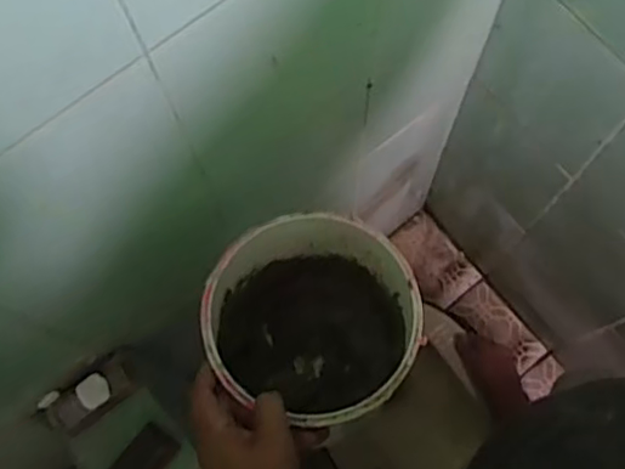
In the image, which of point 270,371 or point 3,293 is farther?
point 270,371

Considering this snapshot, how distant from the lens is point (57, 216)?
2.048 feet

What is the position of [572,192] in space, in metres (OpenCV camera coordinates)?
(0.364, -0.059, 1.015)

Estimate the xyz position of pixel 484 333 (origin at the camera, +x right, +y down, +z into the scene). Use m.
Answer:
(0.384, 0.220, 1.619)

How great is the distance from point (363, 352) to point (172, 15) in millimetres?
442

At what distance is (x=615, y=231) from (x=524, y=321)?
64.3 centimetres

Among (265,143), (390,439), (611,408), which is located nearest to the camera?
(611,408)

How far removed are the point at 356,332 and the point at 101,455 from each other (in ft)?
1.31

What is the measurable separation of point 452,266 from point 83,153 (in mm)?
1179

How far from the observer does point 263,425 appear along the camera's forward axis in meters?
0.56

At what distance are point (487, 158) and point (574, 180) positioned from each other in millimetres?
200

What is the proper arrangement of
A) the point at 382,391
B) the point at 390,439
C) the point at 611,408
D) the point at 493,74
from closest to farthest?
the point at 611,408
the point at 382,391
the point at 493,74
the point at 390,439

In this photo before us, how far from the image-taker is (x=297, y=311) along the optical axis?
0.80 meters

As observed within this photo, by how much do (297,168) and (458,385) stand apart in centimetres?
88.6

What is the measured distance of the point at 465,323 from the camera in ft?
5.32

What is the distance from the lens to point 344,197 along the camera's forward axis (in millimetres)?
1061

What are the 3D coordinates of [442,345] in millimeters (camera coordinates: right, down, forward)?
(281, 241, 1580)

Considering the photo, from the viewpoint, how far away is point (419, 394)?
1582mm

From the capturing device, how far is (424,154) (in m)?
1.25

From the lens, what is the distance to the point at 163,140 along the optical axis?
64.4 cm

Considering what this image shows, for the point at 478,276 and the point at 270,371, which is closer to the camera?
the point at 270,371

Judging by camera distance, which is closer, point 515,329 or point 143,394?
point 143,394

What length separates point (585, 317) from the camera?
1.32 m
